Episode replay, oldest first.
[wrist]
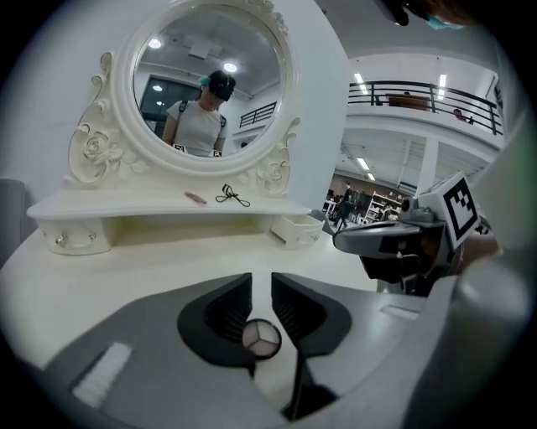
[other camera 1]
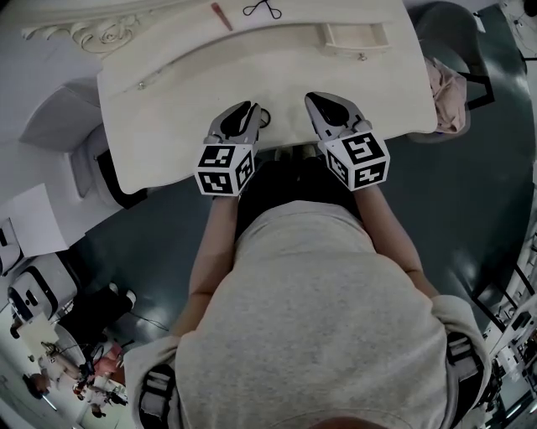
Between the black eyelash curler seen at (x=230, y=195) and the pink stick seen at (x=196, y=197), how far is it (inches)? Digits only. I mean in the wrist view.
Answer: 3.7
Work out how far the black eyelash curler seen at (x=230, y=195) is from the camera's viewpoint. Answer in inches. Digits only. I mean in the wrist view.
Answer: 12.8
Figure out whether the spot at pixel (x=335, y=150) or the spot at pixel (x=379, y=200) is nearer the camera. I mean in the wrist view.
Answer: spot at pixel (x=335, y=150)
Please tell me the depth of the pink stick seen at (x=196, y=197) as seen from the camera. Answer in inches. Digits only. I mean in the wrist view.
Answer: 9.9
